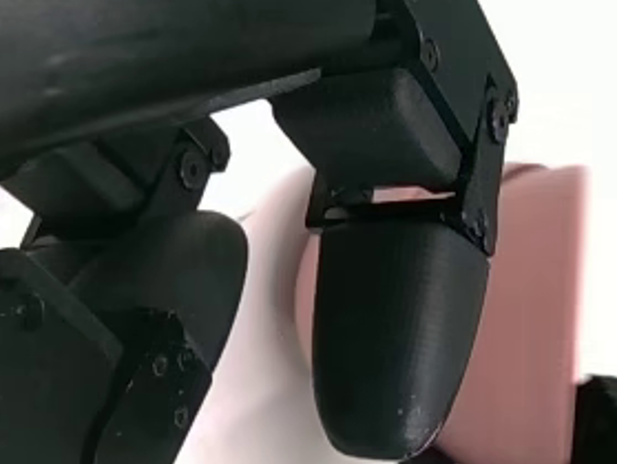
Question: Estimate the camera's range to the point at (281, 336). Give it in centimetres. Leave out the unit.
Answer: 34.7

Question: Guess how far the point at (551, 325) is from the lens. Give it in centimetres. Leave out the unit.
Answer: 26.3

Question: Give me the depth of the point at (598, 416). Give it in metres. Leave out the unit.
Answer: 0.262

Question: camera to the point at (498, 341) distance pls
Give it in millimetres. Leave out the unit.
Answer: 276

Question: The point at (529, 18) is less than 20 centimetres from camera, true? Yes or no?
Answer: No.

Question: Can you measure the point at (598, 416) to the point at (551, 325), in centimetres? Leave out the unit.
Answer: 3.2

